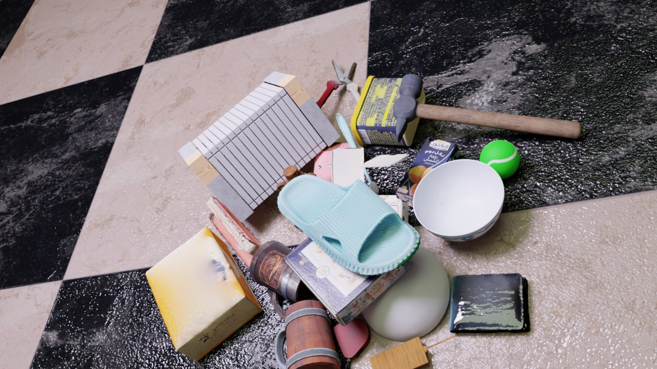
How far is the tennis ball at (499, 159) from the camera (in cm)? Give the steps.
Edges: (486, 145), (517, 170)
Real size parallel to the image plane: about 6.6 cm
Size in pixels = sqrt((517 - 486)^2 + (170 - 145)^2) = 40 px
Focal length: about 570 px
Distance = focal length * real size / size in pixels = 570 * 6.6 / 40 = 94.0 cm
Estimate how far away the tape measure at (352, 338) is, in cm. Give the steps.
Edges: (339, 324), (352, 358)
Real size parallel to the image plane: about 5.8 cm
Size in pixels = sqrt((352 - 339)^2 + (358 - 324)^2) = 36 px
Distance = focal length * real size / size in pixels = 570 * 5.8 / 36 = 91.8 cm
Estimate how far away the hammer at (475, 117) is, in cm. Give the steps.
Edges: (396, 123), (580, 123)
Real size parallel to the image plane: about 32.0 cm
Size in pixels = 580 - 396 = 184 px
Distance = focal length * real size / size in pixels = 570 * 32.0 / 184 = 99.1 cm
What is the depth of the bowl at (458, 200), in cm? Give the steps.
Edges: (412, 199), (504, 199)
Real size parallel to the image plane: about 14.9 cm
Size in pixels = 504 - 412 = 92 px
Distance = focal length * real size / size in pixels = 570 * 14.9 / 92 = 92.3 cm
